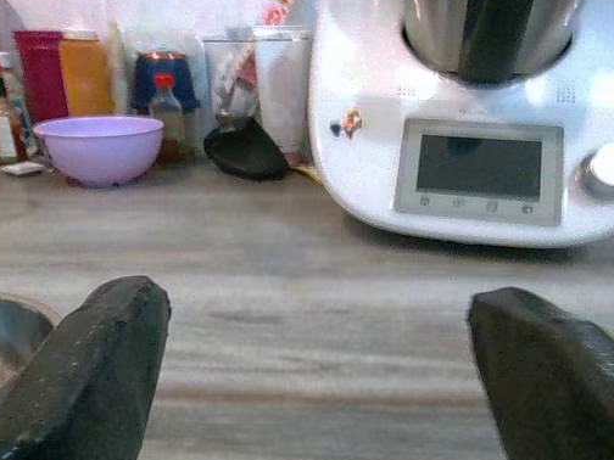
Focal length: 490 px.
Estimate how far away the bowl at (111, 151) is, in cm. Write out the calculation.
Actual size ≈ 11.7 cm
Edges: (49, 151), (158, 151)
Size in the image = 158 − 49 = 109 px
Depth = focal length × actual size / size in the image = 490 × 11.7 / 109 = 52.6 cm
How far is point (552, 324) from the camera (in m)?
0.077
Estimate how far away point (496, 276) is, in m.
0.356
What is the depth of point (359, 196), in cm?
39.7
